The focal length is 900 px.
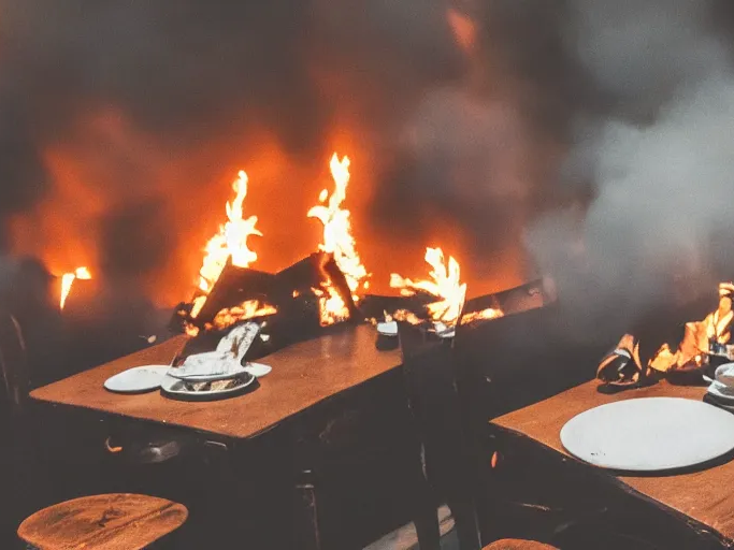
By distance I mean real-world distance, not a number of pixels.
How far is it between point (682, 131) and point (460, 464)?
8.03 feet

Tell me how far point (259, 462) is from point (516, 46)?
3130mm

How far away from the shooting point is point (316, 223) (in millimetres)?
5574

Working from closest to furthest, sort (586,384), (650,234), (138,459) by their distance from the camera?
(586,384)
(138,459)
(650,234)

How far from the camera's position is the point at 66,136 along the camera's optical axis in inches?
185

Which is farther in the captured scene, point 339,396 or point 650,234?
point 650,234

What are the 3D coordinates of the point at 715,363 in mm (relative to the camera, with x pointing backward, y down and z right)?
(-2852, 272, 1065)

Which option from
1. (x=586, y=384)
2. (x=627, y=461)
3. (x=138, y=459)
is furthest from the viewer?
(x=138, y=459)

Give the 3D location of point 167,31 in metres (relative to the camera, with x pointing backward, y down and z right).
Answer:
(-5.01, -1.37, -1.12)

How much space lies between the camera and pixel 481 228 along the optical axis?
5.39 meters

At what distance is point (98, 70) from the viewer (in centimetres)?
479

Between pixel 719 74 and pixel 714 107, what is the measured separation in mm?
156

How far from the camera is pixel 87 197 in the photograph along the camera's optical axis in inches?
190

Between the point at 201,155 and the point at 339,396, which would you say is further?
the point at 201,155

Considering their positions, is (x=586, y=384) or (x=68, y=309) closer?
(x=586, y=384)

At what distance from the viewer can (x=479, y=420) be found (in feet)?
9.36

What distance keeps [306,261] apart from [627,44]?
79.4 inches

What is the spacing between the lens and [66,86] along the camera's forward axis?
4.67 metres

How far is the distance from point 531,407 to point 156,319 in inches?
118

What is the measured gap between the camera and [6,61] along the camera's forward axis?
448 centimetres

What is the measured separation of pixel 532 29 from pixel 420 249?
4.64 feet

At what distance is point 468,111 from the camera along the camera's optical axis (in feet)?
17.3

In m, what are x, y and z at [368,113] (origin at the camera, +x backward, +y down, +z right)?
(-5.49, -0.98, 0.00)
